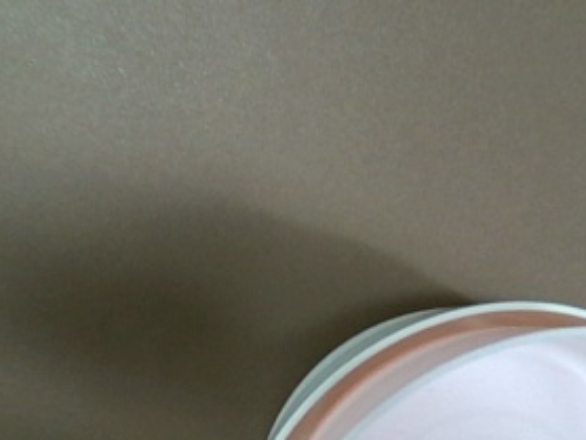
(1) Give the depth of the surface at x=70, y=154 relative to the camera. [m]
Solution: 0.19 m from the camera.
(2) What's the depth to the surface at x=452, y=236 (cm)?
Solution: 21 cm.
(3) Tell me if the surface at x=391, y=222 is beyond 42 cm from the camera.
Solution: No.
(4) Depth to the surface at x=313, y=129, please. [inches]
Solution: That's 8 in.
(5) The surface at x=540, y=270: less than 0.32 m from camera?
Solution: Yes.
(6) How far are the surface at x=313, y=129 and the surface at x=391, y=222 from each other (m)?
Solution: 0.03 m or so.
